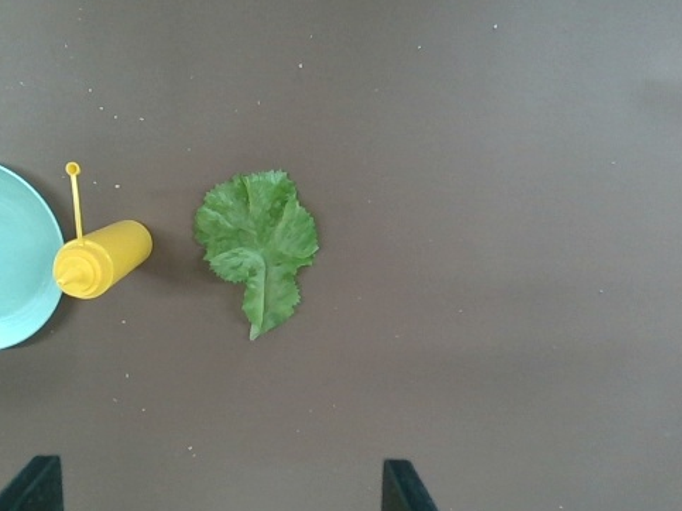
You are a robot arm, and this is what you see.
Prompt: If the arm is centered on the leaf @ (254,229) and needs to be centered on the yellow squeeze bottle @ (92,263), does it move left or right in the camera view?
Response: Left.

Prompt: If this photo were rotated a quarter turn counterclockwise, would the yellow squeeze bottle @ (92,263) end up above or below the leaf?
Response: Below.

